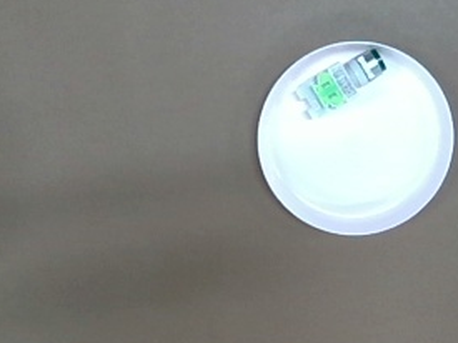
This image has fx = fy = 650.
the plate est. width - 185 mm
